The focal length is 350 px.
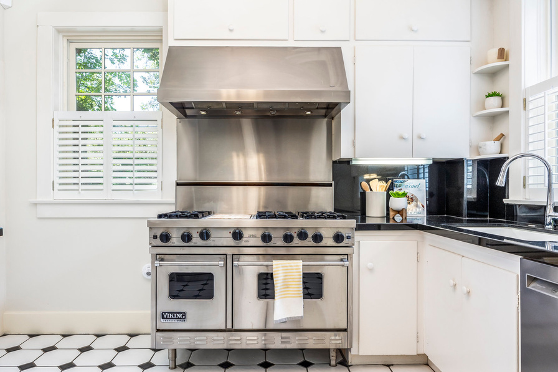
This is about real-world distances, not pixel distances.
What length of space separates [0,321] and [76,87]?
6.38ft

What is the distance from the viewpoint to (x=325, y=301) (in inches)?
84.0

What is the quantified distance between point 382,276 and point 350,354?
531 mm

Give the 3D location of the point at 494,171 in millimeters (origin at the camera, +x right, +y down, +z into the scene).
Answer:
(1529, -101, 2545)

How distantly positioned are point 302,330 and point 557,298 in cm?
132

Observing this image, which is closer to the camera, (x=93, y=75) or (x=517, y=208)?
(x=517, y=208)

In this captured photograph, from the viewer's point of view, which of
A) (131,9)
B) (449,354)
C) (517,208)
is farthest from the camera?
(131,9)

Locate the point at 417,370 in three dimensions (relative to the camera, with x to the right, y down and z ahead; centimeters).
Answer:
(85, 114, 216)

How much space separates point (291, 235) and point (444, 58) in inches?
64.8

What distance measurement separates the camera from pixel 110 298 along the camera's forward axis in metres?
2.69

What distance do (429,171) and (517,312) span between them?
1.62 metres

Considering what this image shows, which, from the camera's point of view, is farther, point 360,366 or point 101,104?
point 101,104

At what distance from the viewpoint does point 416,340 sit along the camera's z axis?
219cm

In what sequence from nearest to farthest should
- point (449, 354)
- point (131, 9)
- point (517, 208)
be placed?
point (449, 354), point (517, 208), point (131, 9)

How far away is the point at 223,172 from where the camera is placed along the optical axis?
266 centimetres

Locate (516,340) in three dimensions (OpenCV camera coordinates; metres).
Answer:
(0.93, 0.61, 1.39)

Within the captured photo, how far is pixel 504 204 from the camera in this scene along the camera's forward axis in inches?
95.2

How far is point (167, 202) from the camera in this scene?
106 inches

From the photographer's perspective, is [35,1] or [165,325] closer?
[165,325]

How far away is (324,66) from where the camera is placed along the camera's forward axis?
7.68 ft

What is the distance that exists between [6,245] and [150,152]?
135 centimetres

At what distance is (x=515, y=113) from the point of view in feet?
7.42

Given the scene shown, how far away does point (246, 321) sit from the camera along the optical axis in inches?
82.8
